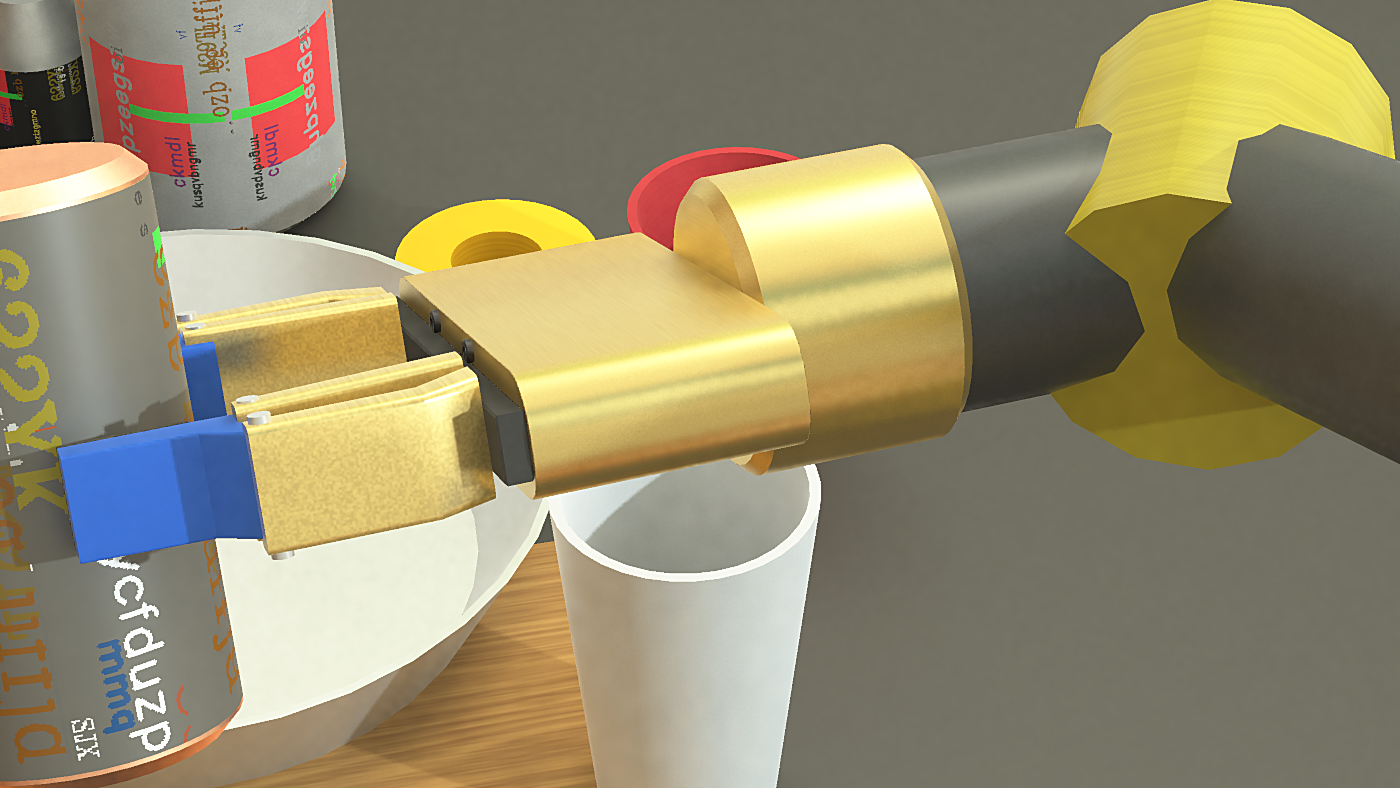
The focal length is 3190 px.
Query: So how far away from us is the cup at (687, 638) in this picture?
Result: 83.7 centimetres
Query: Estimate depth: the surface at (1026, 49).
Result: 123.0 centimetres
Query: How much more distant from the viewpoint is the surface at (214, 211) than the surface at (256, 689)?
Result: 16.6 centimetres
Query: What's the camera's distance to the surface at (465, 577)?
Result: 98.6 centimetres
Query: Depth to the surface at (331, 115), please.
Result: 112.8 centimetres
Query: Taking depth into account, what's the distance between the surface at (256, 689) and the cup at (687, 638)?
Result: 17.1 centimetres
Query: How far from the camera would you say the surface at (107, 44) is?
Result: 108.3 centimetres
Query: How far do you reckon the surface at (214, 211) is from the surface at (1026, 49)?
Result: 32.5 centimetres
